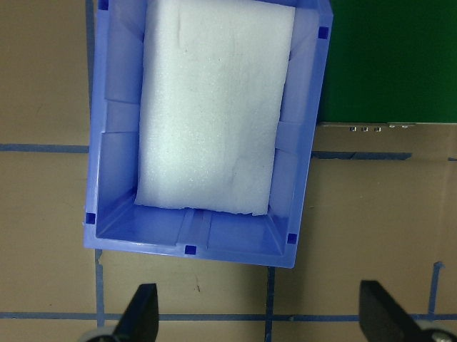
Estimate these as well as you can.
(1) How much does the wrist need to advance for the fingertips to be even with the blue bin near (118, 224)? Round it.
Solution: 18 cm.
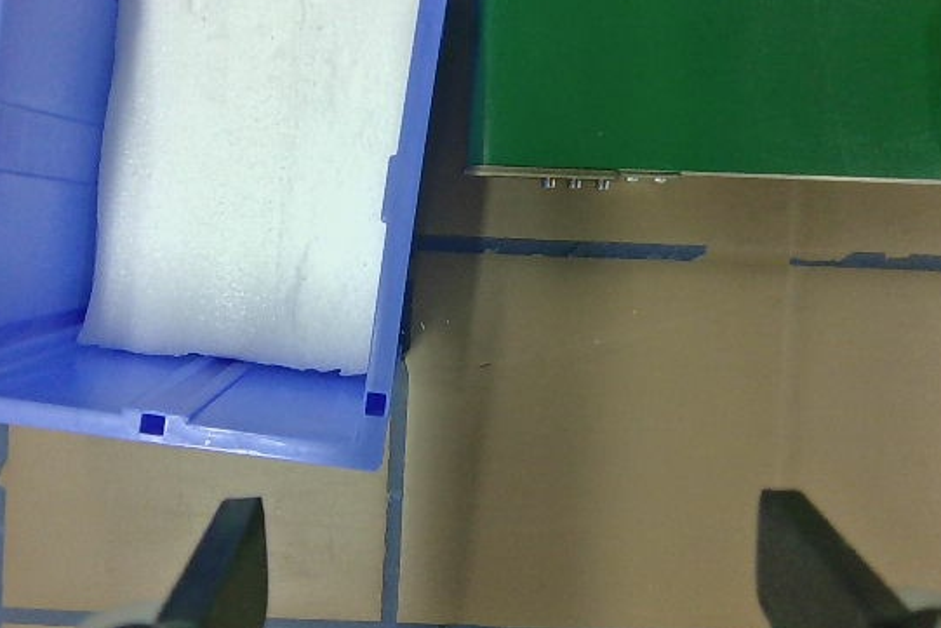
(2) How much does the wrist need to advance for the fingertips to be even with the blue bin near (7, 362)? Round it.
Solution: 23 cm.
